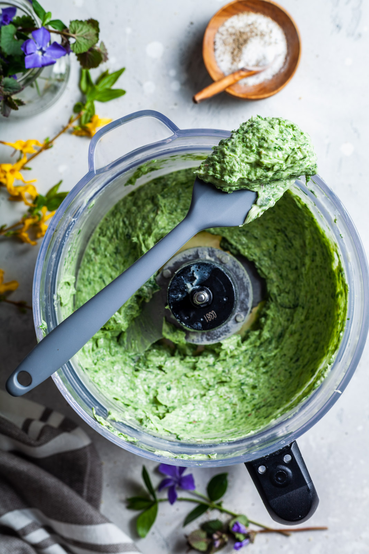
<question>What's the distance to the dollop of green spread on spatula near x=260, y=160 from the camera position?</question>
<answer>~37.8 centimeters.</answer>
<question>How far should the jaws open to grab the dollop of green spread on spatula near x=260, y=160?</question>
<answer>~7.0 centimeters.</answer>
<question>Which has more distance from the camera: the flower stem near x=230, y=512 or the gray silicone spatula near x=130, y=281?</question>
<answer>The flower stem.</answer>
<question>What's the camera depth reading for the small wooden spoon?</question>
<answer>~49.7 centimeters.</answer>
